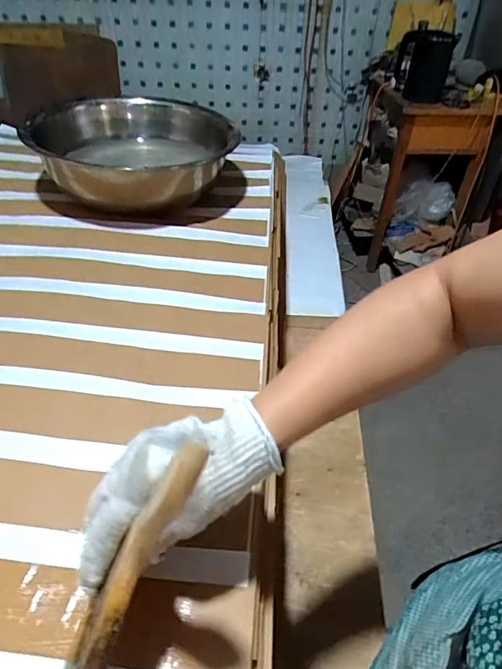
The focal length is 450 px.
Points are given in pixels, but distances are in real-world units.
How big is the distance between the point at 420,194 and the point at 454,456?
1.225 m

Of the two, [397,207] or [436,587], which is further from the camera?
[397,207]

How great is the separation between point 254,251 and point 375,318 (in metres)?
0.436

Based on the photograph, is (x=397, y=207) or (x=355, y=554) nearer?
(x=355, y=554)

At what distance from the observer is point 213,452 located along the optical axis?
310 mm

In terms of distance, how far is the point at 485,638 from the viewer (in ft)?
0.925

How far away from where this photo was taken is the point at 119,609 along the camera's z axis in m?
0.271

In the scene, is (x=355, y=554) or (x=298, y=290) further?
(x=298, y=290)

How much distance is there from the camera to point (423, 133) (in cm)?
188.3

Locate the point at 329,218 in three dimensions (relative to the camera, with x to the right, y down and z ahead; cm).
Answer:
(23.4, -34.6, 136.0)

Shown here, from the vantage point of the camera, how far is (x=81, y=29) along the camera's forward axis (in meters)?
1.849

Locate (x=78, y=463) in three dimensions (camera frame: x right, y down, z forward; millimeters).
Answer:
(-163, 123, 431)

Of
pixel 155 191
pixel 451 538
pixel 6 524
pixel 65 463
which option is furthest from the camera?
pixel 451 538

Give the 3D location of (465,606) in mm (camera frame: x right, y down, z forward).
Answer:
(169, 215, 359)

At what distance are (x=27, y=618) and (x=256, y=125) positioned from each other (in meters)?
2.401

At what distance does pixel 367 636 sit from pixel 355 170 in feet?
6.970

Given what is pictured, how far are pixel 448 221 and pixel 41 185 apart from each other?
176.7cm

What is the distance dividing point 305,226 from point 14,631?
3.874ft

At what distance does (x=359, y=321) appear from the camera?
347 millimetres

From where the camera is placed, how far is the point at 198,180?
0.778m

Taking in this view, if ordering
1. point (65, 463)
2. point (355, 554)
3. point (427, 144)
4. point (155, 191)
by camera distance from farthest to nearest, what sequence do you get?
point (427, 144)
point (155, 191)
point (355, 554)
point (65, 463)

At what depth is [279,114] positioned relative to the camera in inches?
92.42

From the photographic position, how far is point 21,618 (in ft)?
1.116
